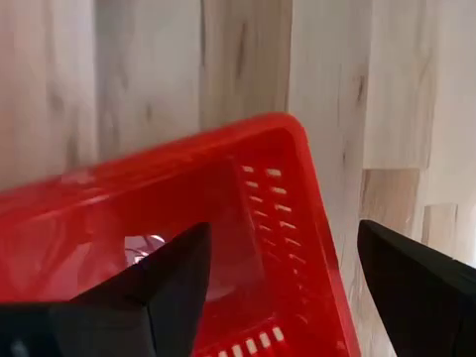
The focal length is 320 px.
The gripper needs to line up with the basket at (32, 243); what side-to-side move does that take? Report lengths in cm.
Left 10.9 cm

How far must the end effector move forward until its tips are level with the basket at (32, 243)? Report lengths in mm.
25 mm

